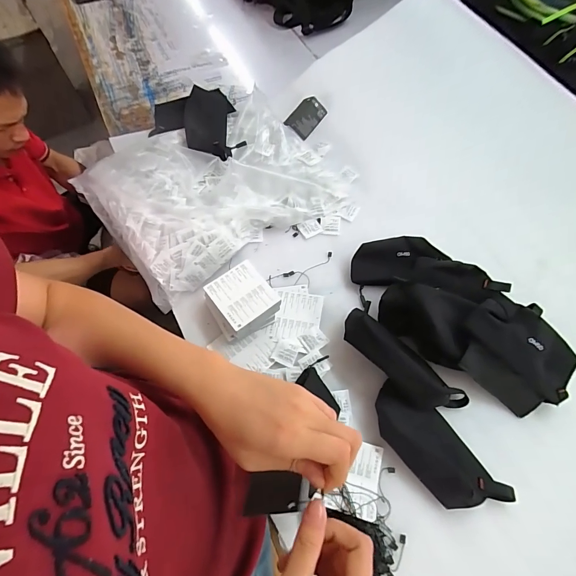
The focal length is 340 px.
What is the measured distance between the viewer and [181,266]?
1.952 feet

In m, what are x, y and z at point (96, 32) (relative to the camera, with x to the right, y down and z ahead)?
(-0.564, -0.750, 0.988)

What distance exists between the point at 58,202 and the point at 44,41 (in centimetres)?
114.3

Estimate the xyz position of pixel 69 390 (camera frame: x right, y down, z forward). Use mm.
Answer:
(-118, 56, 182)

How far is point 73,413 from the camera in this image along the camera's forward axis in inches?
7.00

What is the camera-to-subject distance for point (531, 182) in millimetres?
1141

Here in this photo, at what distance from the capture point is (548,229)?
1.18 m

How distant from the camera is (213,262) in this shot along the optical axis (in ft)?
2.01

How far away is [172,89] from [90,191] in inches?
15.31

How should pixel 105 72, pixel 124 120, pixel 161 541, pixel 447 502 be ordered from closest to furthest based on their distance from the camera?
pixel 161 541 → pixel 447 502 → pixel 124 120 → pixel 105 72

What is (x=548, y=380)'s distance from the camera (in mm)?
514

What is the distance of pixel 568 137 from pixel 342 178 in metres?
0.83

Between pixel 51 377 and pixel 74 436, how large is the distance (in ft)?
0.11

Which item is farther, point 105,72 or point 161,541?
point 105,72

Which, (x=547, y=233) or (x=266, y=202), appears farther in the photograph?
(x=547, y=233)

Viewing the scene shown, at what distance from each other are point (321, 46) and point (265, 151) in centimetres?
51.7

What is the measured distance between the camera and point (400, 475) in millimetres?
490

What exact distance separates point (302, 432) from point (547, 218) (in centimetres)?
133.9

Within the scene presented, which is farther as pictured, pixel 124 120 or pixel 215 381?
pixel 124 120

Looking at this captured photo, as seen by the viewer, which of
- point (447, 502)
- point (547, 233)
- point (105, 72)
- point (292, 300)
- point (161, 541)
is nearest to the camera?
point (161, 541)

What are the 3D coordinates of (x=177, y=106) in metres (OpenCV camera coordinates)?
(-0.264, -0.435, 0.805)

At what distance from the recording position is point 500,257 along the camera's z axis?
1.24m

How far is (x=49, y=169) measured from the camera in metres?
0.95
